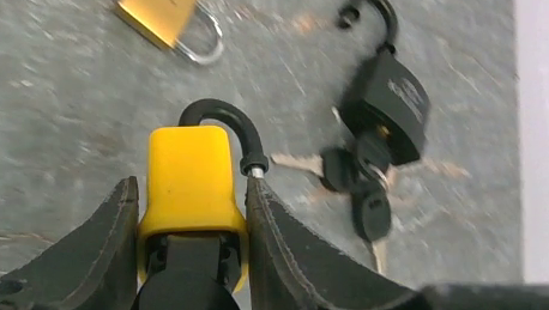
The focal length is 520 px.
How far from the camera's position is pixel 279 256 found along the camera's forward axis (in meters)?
0.094

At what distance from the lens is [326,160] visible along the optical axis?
0.974 ft

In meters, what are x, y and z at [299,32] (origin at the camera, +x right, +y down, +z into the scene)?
(0.013, -0.072, 0.305)

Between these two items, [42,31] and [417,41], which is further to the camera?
[417,41]

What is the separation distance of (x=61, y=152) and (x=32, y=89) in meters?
0.027

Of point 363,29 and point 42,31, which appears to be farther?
point 363,29

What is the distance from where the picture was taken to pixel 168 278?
109 mm

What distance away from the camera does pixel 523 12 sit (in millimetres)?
541

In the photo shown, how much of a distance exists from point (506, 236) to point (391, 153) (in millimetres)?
175

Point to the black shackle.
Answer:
[223, 120]

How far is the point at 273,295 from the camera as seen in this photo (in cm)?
10.1

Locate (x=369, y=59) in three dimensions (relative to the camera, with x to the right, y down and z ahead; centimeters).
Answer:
(5.8, -6.0, 33.3)

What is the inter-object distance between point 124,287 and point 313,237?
4.1 cm

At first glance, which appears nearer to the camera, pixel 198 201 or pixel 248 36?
pixel 198 201

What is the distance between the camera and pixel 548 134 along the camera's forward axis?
50.2 cm

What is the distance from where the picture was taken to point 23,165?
0.604 feet

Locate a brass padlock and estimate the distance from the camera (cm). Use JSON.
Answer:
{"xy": [161, 0], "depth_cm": 22.4}

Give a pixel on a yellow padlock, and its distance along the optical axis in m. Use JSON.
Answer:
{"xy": [187, 163], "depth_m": 0.130}

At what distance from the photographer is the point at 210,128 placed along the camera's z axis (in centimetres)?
13.6

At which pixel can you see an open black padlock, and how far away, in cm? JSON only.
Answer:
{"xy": [386, 101], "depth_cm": 30.8}

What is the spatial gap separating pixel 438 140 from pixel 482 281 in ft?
0.350
